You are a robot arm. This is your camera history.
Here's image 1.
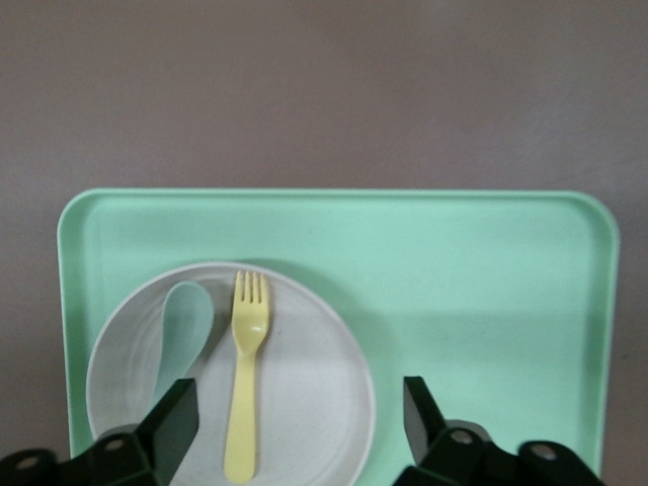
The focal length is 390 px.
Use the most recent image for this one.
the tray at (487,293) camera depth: 10.6in
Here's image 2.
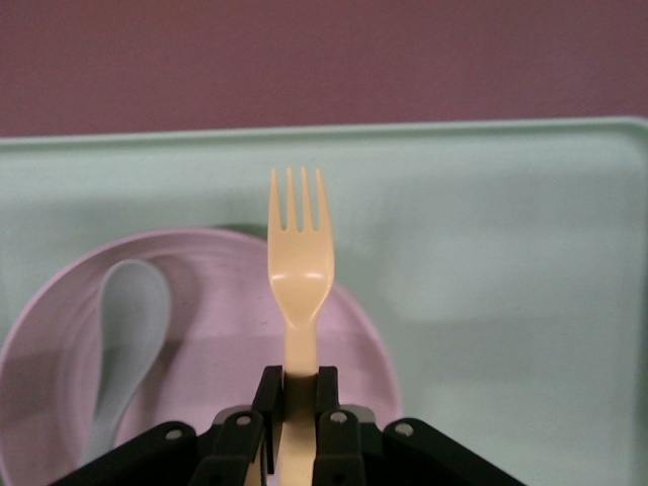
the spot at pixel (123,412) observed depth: 8.3in
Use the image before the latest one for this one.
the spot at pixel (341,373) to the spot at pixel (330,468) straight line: 3.0in
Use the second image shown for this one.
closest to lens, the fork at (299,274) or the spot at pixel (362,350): the fork at (299,274)
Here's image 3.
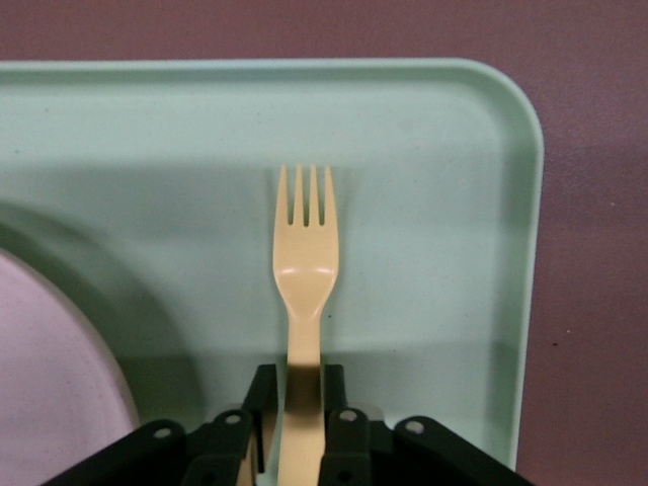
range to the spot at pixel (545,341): 6.5in
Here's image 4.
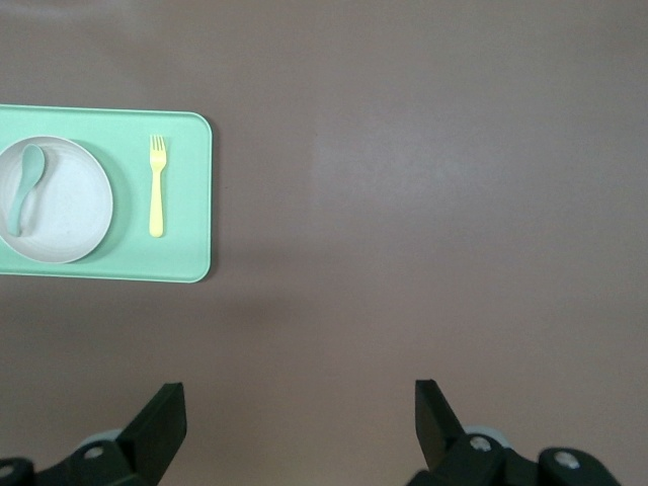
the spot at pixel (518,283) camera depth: 24.6in
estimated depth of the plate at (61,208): 24.5in
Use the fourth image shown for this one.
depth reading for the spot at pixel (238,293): 25.1in
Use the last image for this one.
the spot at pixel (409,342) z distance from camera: 25.2in
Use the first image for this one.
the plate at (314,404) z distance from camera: 11.3in
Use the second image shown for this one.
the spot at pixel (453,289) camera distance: 8.2in
